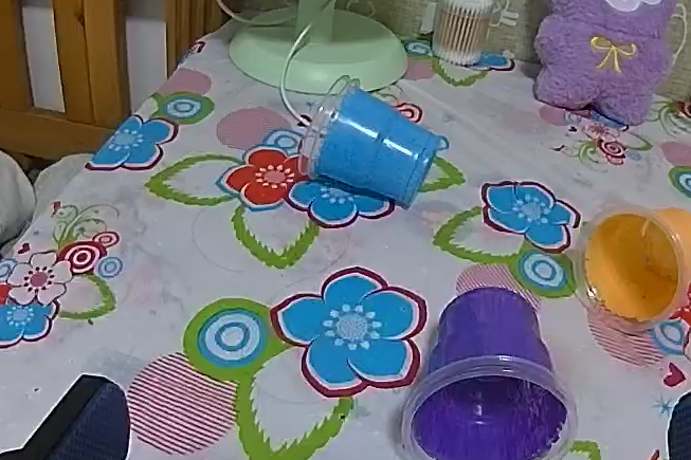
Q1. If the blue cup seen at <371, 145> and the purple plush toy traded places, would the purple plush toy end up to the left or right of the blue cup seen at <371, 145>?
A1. Left

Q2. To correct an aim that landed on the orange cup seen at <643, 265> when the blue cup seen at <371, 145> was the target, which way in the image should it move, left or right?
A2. Left

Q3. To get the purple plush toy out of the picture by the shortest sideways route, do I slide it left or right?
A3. Right

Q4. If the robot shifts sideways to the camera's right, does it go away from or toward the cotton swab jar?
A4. Toward

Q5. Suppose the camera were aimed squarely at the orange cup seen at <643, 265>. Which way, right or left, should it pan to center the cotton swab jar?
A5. Left

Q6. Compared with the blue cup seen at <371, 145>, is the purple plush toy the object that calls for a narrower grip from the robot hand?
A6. No

